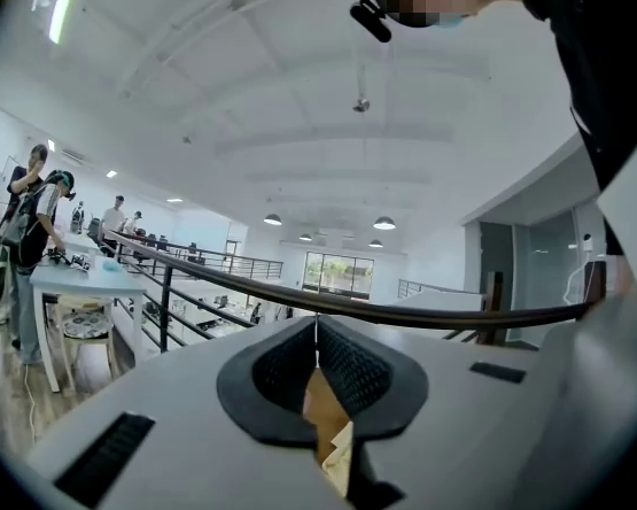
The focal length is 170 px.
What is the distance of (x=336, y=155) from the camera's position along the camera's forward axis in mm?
3476

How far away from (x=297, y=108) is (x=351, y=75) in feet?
3.60

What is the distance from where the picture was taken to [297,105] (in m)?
2.27

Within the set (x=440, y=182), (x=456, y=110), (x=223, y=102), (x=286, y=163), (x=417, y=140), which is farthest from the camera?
(x=286, y=163)

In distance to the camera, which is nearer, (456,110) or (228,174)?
(456,110)

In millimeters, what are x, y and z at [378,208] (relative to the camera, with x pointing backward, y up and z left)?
(-5643, 1578, -2066)

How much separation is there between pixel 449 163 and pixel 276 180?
14.700ft

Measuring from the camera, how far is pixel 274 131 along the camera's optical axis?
2.93 meters

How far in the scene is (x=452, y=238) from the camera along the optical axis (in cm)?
308.8

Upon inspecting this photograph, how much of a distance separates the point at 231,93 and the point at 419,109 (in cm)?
311.4

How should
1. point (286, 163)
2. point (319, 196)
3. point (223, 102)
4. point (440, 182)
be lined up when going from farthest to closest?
point (319, 196)
point (286, 163)
point (440, 182)
point (223, 102)

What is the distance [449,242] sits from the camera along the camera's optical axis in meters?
3.23

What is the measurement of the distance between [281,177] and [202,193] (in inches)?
87.43

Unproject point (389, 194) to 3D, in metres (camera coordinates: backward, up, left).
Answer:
(-4.732, 1.761, -2.128)

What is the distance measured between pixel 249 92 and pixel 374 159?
280.9cm

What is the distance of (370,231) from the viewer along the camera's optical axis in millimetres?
6764

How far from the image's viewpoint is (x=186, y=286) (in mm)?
4056

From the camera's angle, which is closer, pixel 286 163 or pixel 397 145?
pixel 397 145

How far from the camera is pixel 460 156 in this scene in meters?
2.23

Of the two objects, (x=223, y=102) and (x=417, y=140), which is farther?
(x=417, y=140)

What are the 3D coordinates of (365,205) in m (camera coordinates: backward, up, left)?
(-5.581, 1.674, -1.601)

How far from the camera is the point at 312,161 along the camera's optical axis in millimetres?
3787

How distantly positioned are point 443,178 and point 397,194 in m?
1.64
